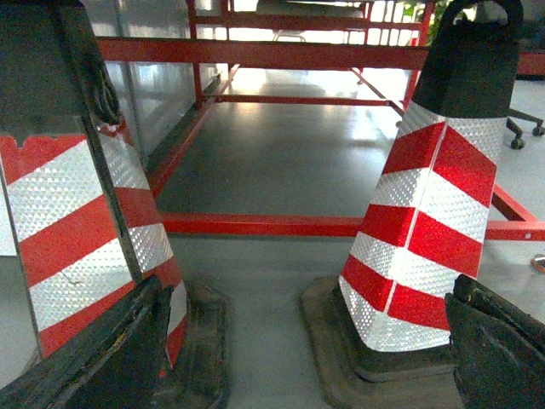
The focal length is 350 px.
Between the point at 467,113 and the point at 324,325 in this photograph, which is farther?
the point at 324,325

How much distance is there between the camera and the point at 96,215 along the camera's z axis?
409 millimetres

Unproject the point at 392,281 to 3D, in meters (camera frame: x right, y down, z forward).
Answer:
(0.182, 0.112, 0.555)

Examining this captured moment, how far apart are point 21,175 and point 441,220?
1.829 feet

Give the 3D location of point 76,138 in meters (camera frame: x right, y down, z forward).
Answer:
(-0.223, -0.081, 0.374)

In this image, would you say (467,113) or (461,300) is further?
(467,113)

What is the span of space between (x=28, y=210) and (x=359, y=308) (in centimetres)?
54.2

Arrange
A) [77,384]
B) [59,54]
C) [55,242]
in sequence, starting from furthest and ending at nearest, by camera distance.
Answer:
[55,242], [59,54], [77,384]

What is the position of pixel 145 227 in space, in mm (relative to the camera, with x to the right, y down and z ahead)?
(-197, 23, 502)

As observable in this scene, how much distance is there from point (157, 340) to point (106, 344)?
1.7 centimetres

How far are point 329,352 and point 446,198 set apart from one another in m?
0.380

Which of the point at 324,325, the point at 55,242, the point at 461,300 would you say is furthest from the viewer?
the point at 324,325

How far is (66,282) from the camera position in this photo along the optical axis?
0.436 m

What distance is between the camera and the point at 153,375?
9.3 cm

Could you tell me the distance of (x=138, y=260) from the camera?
0.471 m

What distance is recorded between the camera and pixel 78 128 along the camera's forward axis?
37.2 centimetres

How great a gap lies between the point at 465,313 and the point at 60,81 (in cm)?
40.4

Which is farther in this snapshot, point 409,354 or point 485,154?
point 409,354

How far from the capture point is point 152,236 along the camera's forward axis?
0.531 m

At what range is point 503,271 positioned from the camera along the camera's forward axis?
0.939m

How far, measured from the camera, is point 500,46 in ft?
1.401

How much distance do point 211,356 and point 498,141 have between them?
24.33 inches

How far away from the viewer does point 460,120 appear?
1.531 feet
